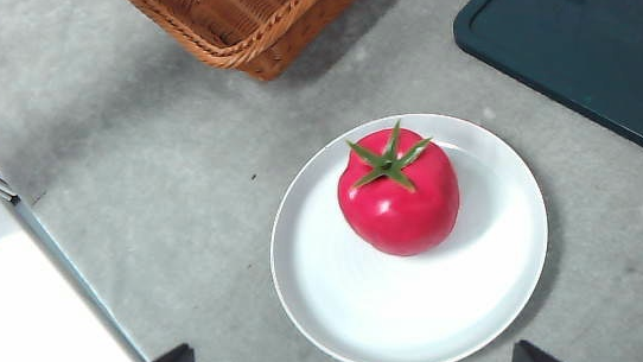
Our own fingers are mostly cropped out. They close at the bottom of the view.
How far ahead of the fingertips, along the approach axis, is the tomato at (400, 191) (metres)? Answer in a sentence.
The axial distance from the jaws to the tomato at (400, 191) is 0.20 metres.
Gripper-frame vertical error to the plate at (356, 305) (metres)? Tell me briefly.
It's 0.11 metres down in the gripper's frame.
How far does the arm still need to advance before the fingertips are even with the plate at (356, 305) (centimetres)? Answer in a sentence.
Counting only the direction the gripper points, the plate at (356, 305) is ahead of the jaw tips by 21 centimetres.
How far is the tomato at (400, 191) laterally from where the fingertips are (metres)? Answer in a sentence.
The left/right displacement of the tomato at (400, 191) relative to the tool tip is 0.03 metres to the right.
